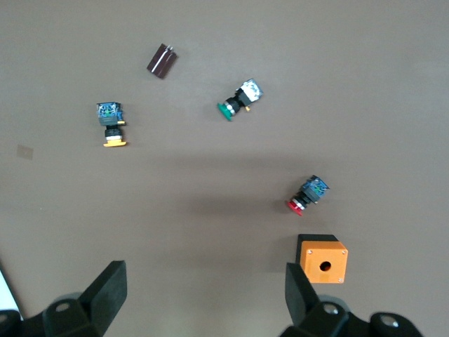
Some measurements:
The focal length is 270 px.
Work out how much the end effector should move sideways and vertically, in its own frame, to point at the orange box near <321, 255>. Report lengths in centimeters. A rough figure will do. Move 19 cm to the right and 14 cm down.
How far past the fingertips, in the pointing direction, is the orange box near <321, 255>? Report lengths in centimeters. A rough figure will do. 33 cm.
